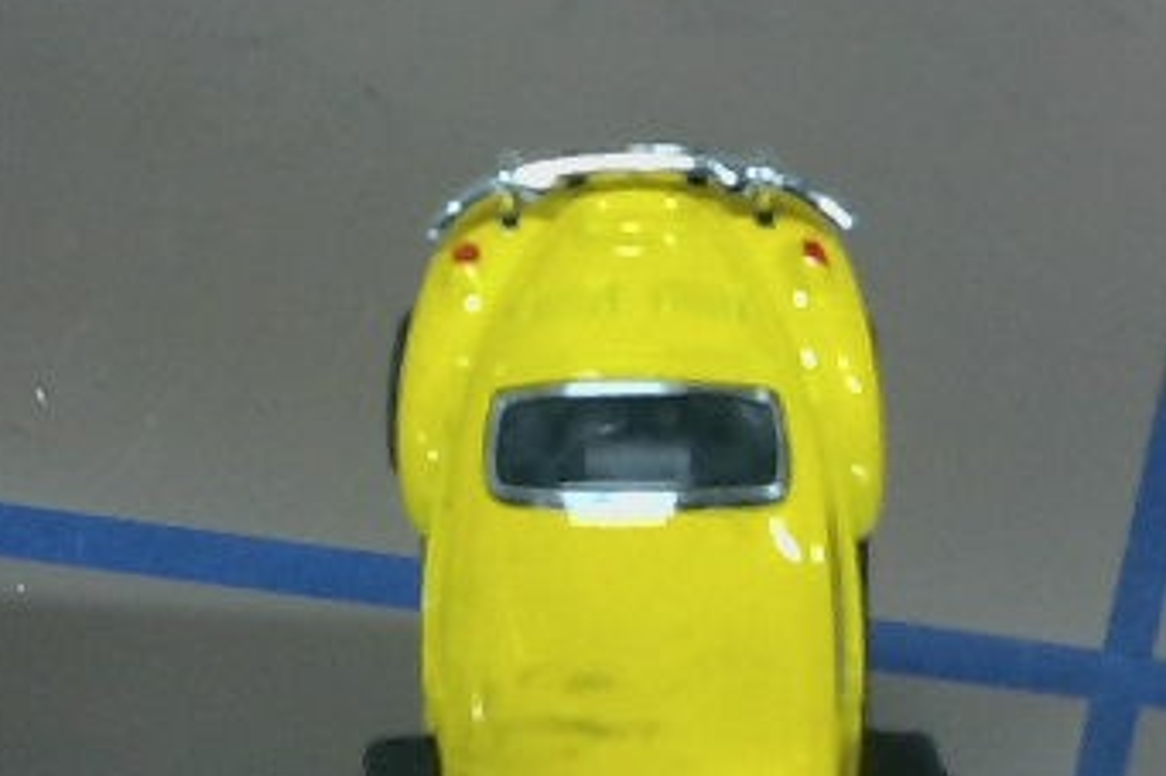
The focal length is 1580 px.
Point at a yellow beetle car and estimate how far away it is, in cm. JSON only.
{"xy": [641, 429], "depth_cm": 13.9}
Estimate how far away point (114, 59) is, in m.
0.27
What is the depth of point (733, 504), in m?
0.14
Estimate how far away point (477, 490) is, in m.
0.14
